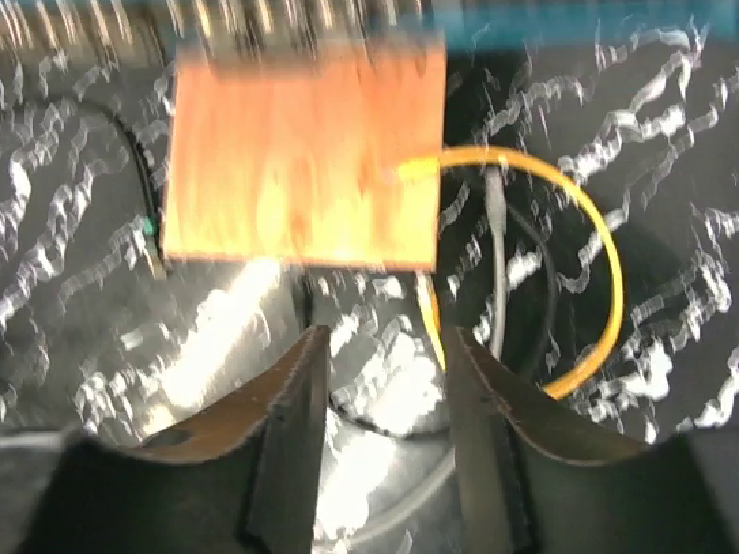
Suppose the picture is rotated 270 degrees clockwise. Is the grey connector at pixel <496, 202> then in the bottom or top half?
top

If an object at the centre and the grey connector at pixel <496, 202> were listed from right to left, would the grey connector at pixel <496, 202> be listed before or after the centre object?
before

